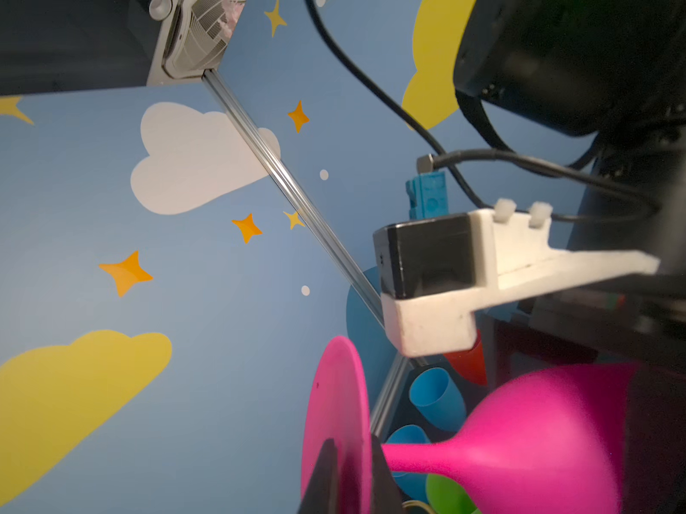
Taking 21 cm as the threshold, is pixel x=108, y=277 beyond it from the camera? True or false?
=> true
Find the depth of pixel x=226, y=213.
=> The camera is 65.2 cm from pixel x=226, y=213.
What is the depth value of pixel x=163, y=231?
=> Somewhere near 54.6 cm.
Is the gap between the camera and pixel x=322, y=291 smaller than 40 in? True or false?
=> true
